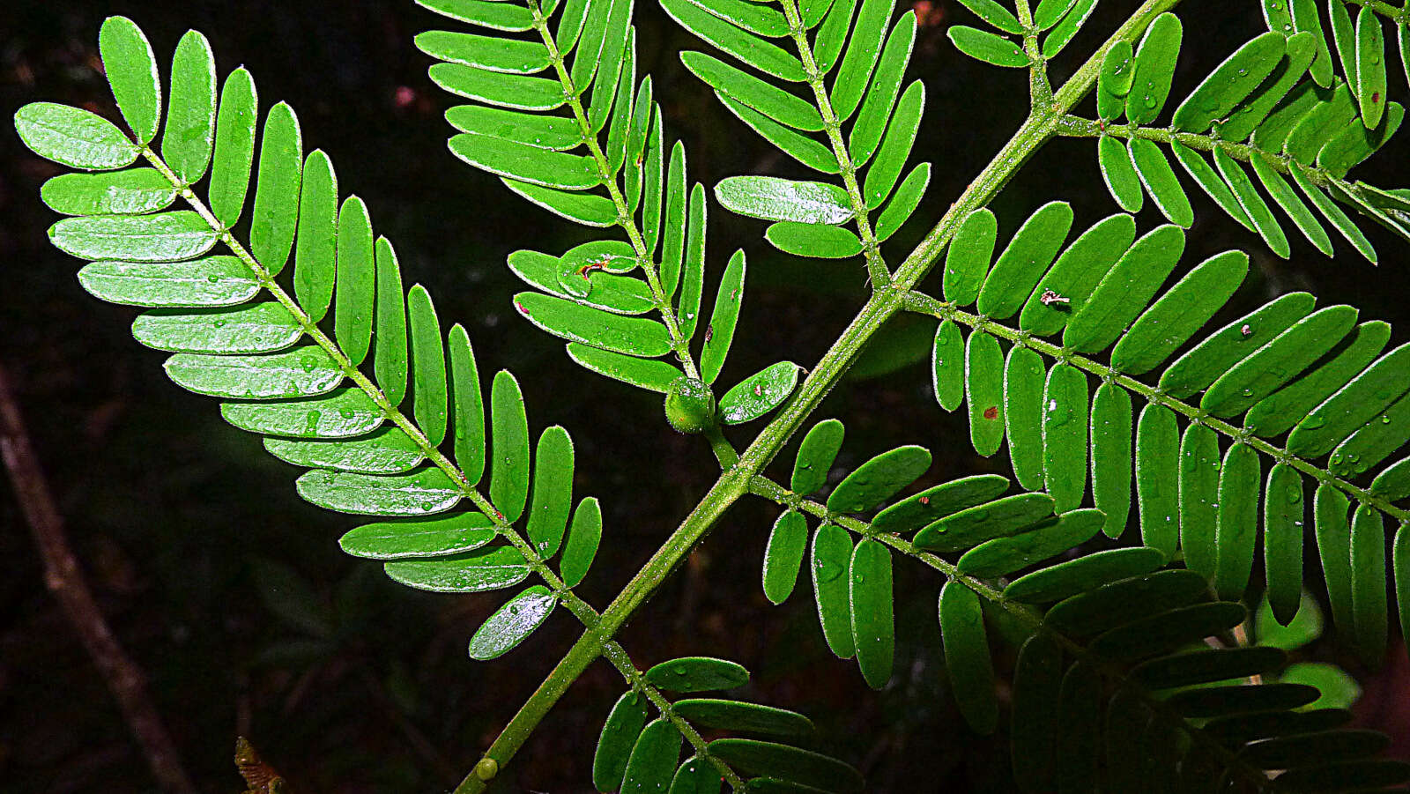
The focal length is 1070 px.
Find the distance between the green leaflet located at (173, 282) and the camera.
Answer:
0.103 m
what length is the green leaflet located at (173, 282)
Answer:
0.020 m
